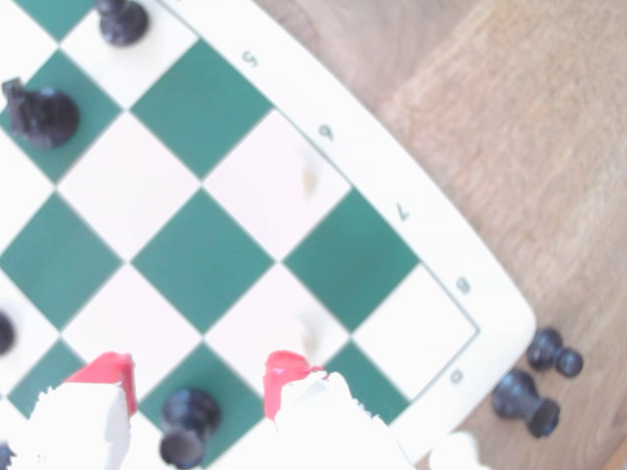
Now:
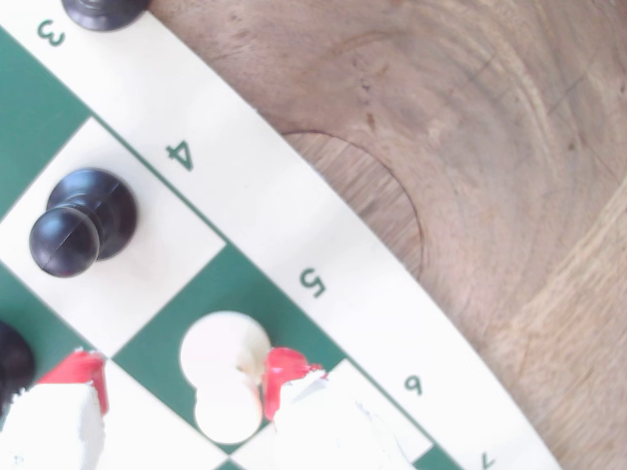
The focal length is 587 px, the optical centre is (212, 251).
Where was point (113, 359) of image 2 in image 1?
[128, 107]
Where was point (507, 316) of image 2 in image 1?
[388, 91]
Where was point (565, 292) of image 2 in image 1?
[435, 81]
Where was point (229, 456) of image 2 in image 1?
[200, 180]
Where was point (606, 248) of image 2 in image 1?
[464, 57]
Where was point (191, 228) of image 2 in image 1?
[179, 28]
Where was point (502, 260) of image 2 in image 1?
[376, 53]
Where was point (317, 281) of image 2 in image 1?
[252, 57]
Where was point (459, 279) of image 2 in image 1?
[347, 63]
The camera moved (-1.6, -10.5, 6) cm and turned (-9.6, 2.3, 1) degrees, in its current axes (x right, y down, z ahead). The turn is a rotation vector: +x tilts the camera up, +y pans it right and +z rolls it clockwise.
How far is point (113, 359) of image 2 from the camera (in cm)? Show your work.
Match in image 1: (128, 107)
Lens distortion: small
With the camera's turn undone = (128, 107) rotated by (9.6, -2.3, -1) degrees = (95, -2)
Disparity in y = -2 - 359 = -361 px
Pixels from centre = -2 - 251 = -253 px
Depth = (focal length * move down - pixels from centre * move ahead) / disparity = (587 * (-10.5) - (-253) * 6) / (-361) = (-6163.5 - (-1518)) / (-361) = -4645.5 / (-361) = 12.9 cm
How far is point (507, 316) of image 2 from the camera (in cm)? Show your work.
Match in image 1: (388, 91)
Lens distortion: too large to triangulate
Depth ≈ 12.2 cm
